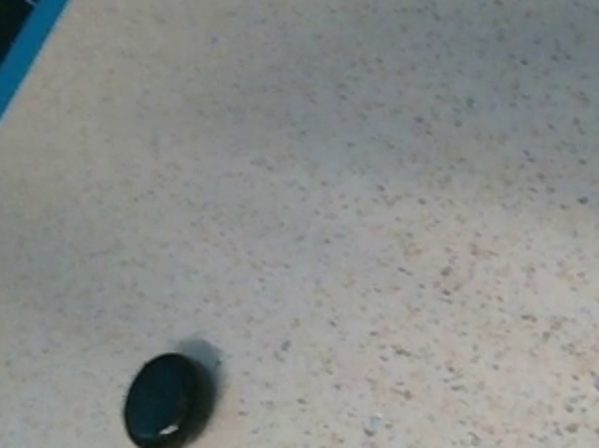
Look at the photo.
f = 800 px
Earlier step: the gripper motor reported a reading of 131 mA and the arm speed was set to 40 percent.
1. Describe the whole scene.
Most of the view is a pale surface dotted with grey and brownish specks, with soft shadows across it. A glossy, rounded black object is near the bottom left, casting a small shadow. A blue strip crosses the top left corner, with a dark area beyond it.
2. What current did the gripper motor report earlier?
The gripper motor reported 131 mA.
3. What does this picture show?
A small, round, shiny black object sits on a pale speckled surface with a blue strip in one corner.
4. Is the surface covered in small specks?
Yes, it is speckled.
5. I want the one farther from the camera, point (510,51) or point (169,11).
Point (169,11)
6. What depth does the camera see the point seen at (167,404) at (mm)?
About 376 mm
